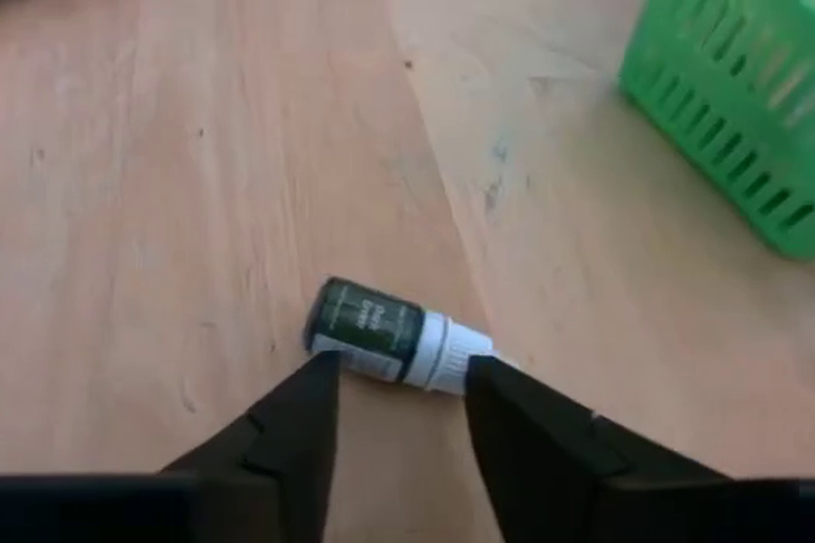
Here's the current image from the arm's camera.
Which vertical edge of the frame is the closest one to the green basket seen at (736, 64), left or right?
Answer:
right
Which side of the image, right or left, is nearer to the green basket seen at (736, 64)?
Answer:
right
